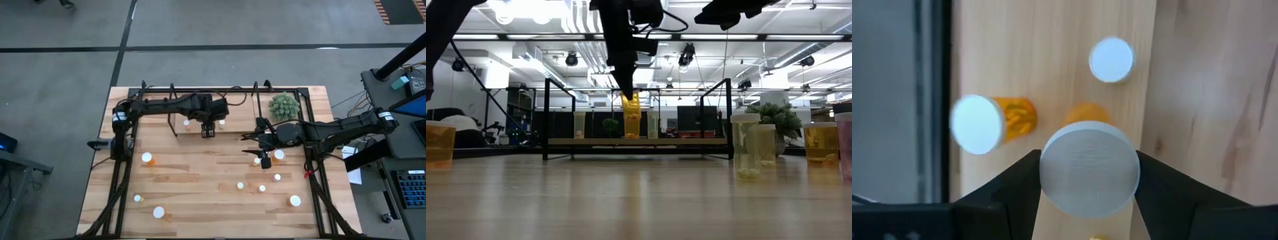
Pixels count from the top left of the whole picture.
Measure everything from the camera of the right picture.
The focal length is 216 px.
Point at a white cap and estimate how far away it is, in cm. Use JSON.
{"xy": [1110, 59], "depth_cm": 12.8}
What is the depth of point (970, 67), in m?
0.233
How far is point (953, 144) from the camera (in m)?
0.312
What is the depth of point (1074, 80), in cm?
20.0
